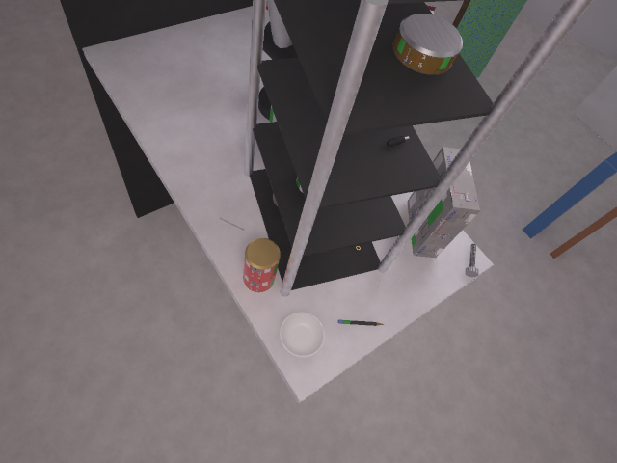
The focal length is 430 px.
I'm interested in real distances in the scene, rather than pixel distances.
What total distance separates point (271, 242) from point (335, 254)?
0.640 ft

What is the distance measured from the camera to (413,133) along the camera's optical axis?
0.728 m

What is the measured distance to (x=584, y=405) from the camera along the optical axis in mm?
1795

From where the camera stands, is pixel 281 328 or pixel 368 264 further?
pixel 368 264

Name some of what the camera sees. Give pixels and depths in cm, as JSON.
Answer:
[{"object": "can", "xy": [260, 264], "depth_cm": 78.4}, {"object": "bolt", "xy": [471, 267], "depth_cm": 96.9}, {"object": "box", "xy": [446, 210], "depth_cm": 83.9}]

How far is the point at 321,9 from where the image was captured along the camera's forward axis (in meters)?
0.593

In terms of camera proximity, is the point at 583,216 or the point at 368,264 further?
the point at 583,216

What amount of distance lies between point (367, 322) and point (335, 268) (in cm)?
13.4

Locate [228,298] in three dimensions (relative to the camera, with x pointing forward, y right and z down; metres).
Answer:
(1.775, -0.334, 0.278)

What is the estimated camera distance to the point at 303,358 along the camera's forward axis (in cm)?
83.4

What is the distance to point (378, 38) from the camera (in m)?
0.582

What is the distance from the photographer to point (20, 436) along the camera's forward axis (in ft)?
4.677

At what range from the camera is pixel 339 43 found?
0.562 m

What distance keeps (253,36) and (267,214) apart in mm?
392

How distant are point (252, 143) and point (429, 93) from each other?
47.2cm

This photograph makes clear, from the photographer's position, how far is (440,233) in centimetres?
90.1

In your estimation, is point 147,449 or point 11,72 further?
point 11,72

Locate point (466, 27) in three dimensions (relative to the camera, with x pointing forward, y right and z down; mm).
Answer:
(2180, 803, -1039)
